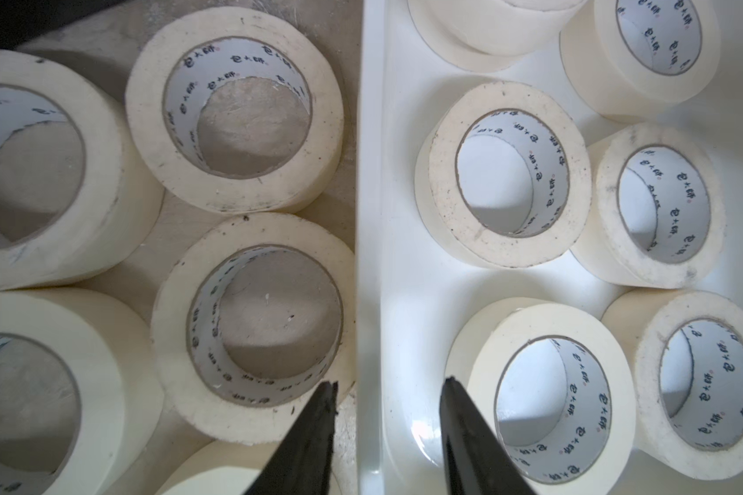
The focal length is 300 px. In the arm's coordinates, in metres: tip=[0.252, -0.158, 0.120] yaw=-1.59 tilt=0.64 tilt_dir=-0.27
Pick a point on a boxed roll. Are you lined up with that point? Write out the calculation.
Boxed roll: pixel (551, 407)
Where the gripper would land if it went straight down: (385, 381)
Error right in the picture ~ 0.137 m
Error up in the picture ~ -0.052 m
Picture right, in the arm's axes = (cos(yaw), sin(yaw)) = (cos(-1.59), sin(-1.59)) = (-0.019, -1.000)
Picture up, in the arm's axes = (-sin(yaw), cos(yaw)) = (1.000, -0.019)
Move = error right * picture right + error up * picture up = 0.137 * (-0.019, -1.000) + (-0.052) * (1.000, -0.019) = (-0.055, -0.136) m
New position = tip + move = (0.252, -0.158) + (-0.055, -0.136) = (0.197, -0.294) m
Length of the move = sqrt((-0.055)**2 + (-0.136)**2) = 0.147 m
Lined up (within 0.02 m)? 0.147 >= 0.02, so no
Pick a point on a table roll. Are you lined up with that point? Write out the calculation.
Table roll: pixel (252, 325)
Where the gripper would land if it went straight down: (385, 381)
Error right in the picture ~ -0.072 m
Error up in the picture ~ 0.009 m
Picture right, in the arm's axes = (cos(yaw), sin(yaw)) = (cos(-1.59), sin(-1.59)) = (-0.019, -1.000)
Picture up, in the arm's axes = (-sin(yaw), cos(yaw)) = (1.000, -0.019)
Move = error right * picture right + error up * picture up = -0.072 * (-0.019, -1.000) + 0.009 * (1.000, -0.019) = (0.010, 0.072) m
New position = tip + move = (0.252, -0.158) + (0.010, 0.072) = (0.262, -0.086) m
Length of the move = sqrt(0.010**2 + 0.072**2) = 0.073 m
Lined up (within 0.02 m)? 0.073 >= 0.02, so no
